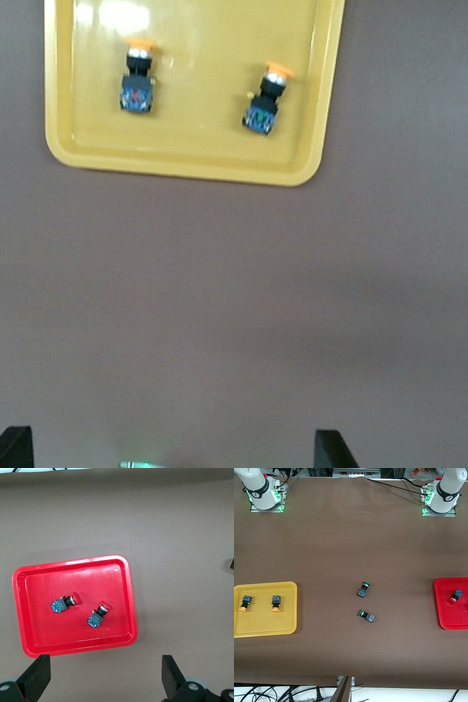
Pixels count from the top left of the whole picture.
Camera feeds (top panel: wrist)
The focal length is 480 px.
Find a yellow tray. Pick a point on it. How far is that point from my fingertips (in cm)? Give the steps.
Where the fingertips would meet: at (179, 440), depth ~ 16.4 cm
Yellow tray: at (197, 41), depth ~ 56.7 cm
Forward = object depth - fingertip depth = 56.7 - 16.4 = 40.3 cm
Right of the fingertips ~ -0.6 cm
Down from the fingertips ~ -32.8 cm
Total distance = sqrt(forward**2 + right**2 + down**2) = sqrt(40.3**2 + (-0.6)**2 + (-32.8)**2) = 52.0 cm
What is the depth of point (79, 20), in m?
0.56
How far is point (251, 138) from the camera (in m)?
0.60
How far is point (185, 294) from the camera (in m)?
0.66
